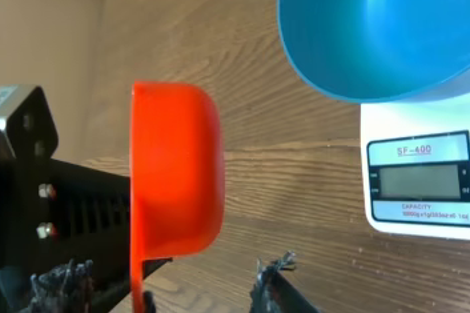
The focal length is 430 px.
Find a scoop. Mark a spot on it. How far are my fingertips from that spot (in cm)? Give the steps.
Where the fingertips would meet: pixel (172, 288), depth ≈ 9.5 cm
Scoop: pixel (175, 132), depth ≈ 12.4 cm
Ahead = object depth - fingertip depth = 12.4 - 9.5 = 2.9 cm
Right of the fingertips ≈ 0.1 cm
Down from the fingertips ≈ -3.4 cm
Distance = sqrt(ahead^2 + right^2 + down^2) = sqrt(2.9^2 + 0.1^2 + (-3.4)^2) = 4.5 cm
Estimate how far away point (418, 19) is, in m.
0.272
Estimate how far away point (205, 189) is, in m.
0.123
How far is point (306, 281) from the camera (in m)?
0.355
